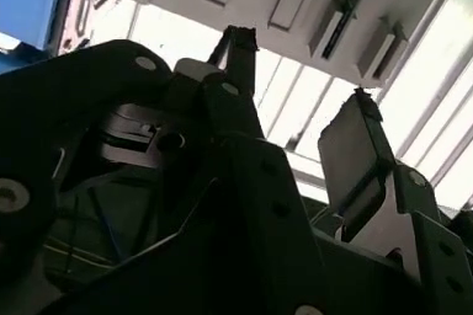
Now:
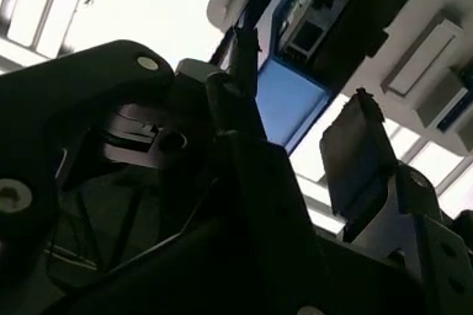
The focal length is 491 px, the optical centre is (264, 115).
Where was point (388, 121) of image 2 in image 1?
[289, 60]
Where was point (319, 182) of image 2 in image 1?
hidden
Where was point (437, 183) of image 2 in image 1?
hidden
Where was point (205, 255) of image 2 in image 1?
on the gripper
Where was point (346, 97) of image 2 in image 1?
hidden
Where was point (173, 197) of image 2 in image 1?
on the gripper
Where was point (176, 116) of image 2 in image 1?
on the gripper
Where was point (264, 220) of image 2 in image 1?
on the gripper
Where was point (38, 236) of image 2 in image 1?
on the gripper
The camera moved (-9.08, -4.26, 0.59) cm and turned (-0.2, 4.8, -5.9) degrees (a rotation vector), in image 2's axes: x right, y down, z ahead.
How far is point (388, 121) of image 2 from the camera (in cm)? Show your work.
Match in image 1: (289, 60)
Lens distortion: small
Corrected for the turn = (289, 60) rotated by (0.2, -4.8, 5.9) degrees = (254, 59)
Shift in x = 254 - 388 = -134 px
Pixels from centre = 254 - 264 = -10 px
Depth = (focal length · move right - pixels from centre · move ahead) / shift = (491 · (-9.08) - (-10) · 0.59) / (-134) = (-4458.28 - (-5.9)) / (-134) = -4452.38 / (-134) = 33.2 cm
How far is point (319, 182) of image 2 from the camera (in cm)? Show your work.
Match in image 1: hidden, so can't triangulate
Depth by eye ≈ 36.0 cm
